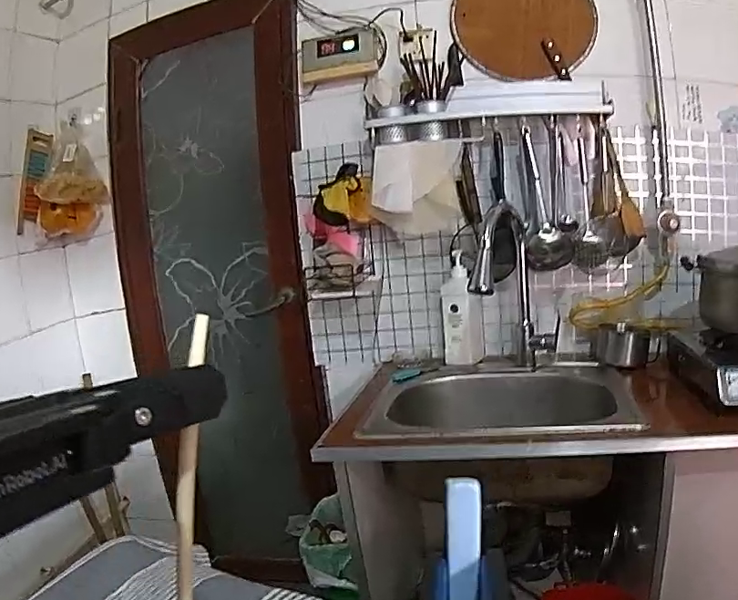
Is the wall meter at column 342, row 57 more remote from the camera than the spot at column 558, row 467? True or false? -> true
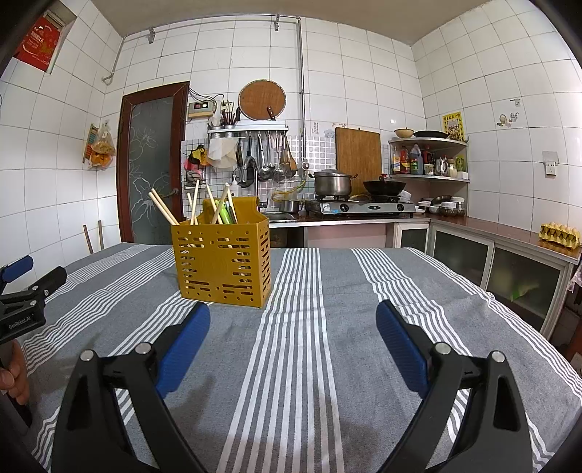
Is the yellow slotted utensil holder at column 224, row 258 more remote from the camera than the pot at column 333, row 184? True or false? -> false
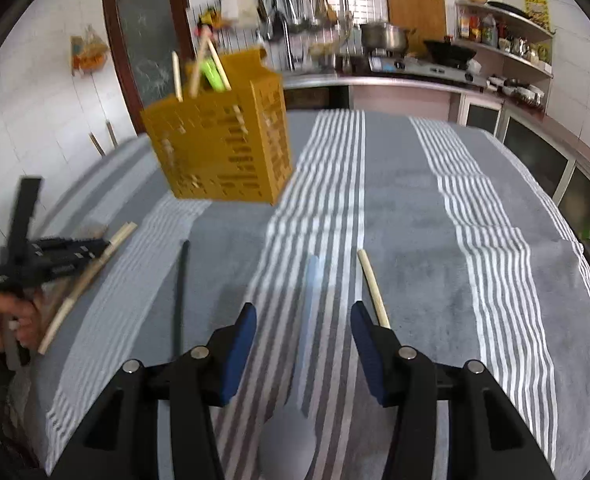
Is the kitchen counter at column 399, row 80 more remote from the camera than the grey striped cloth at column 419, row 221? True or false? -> true
